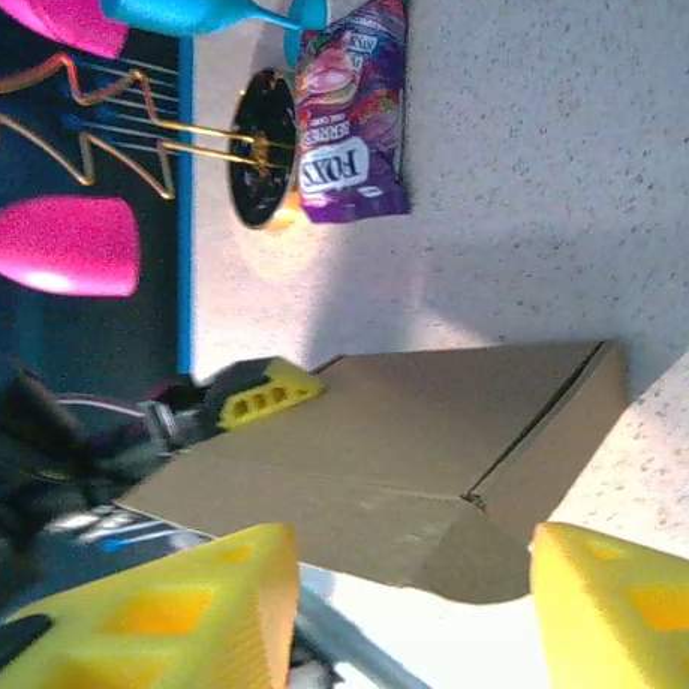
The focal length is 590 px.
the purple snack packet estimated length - 155 millimeters.
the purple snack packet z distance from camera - 441 millimeters.
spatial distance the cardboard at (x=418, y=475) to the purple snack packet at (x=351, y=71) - 337 millimeters.
